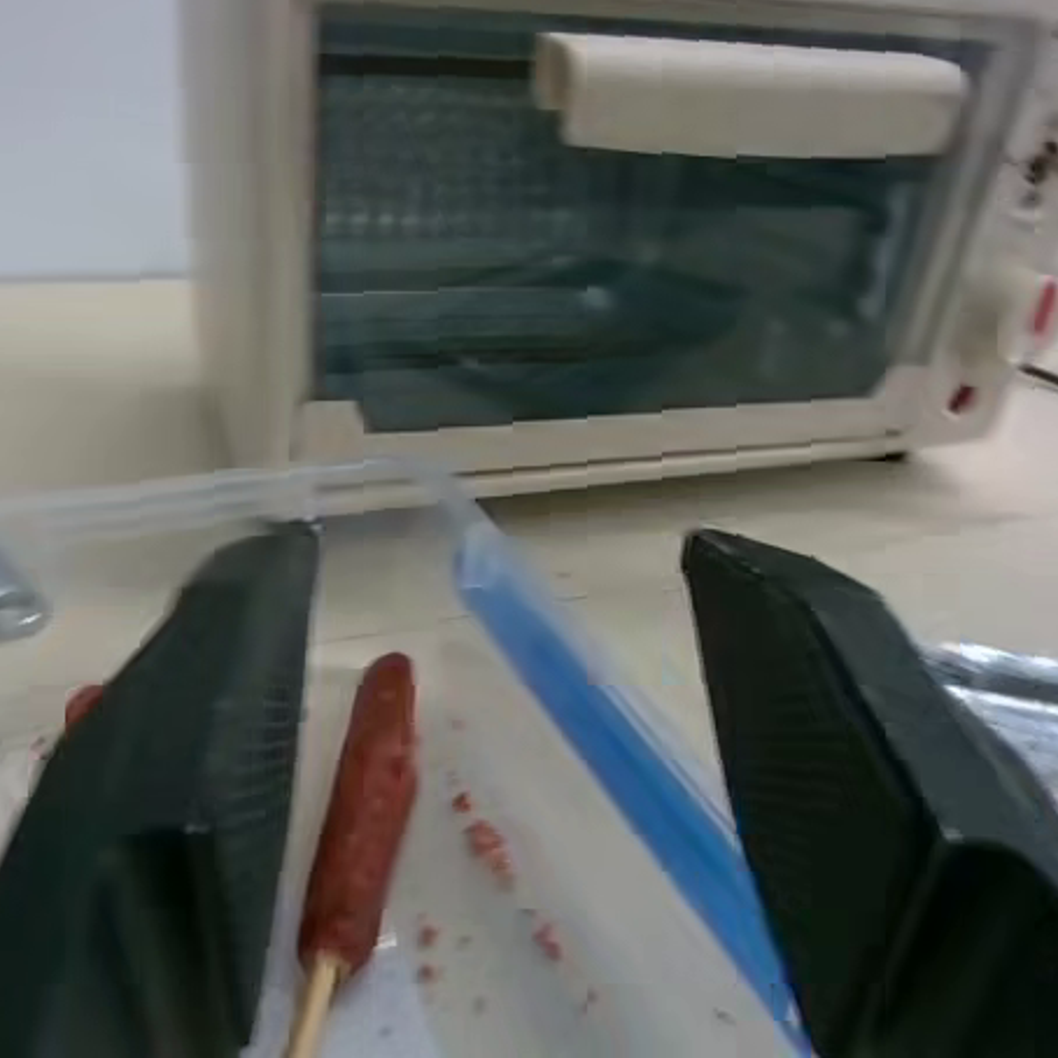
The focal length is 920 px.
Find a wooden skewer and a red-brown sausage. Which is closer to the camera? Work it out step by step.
Wooden skewer: at (315, 1010), depth ~ 16.6 cm
Red-brown sausage: at (364, 791), depth ~ 19.1 cm
Comparison: 16.6 < 19.1
Closer: wooden skewer
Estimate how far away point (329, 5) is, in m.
0.236
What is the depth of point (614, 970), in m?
0.185
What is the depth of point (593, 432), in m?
0.319
